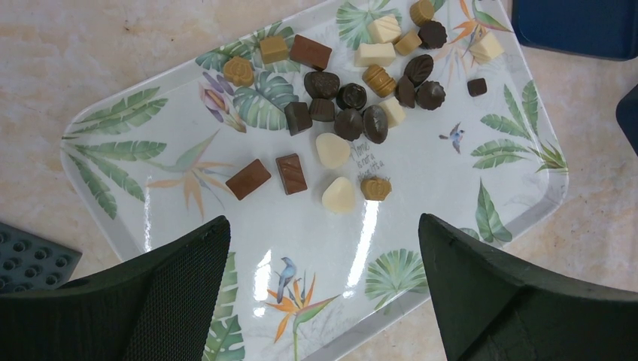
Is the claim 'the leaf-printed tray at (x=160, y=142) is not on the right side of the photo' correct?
yes

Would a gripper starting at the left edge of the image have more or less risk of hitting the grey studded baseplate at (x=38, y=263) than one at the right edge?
more

